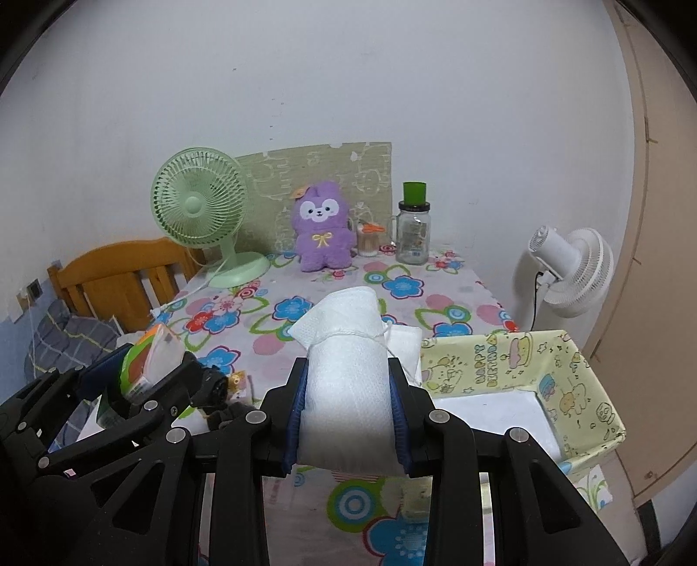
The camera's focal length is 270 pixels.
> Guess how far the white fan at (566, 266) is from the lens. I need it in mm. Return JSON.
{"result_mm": 560}
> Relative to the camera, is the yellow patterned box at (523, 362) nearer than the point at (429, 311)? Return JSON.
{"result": true}
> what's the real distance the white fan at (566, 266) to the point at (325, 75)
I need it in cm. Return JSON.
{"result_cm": 81.3}
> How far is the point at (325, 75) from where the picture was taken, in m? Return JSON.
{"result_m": 0.490}
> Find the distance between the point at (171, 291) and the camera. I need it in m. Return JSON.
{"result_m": 0.750}
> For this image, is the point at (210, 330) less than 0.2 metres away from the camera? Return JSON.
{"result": false}
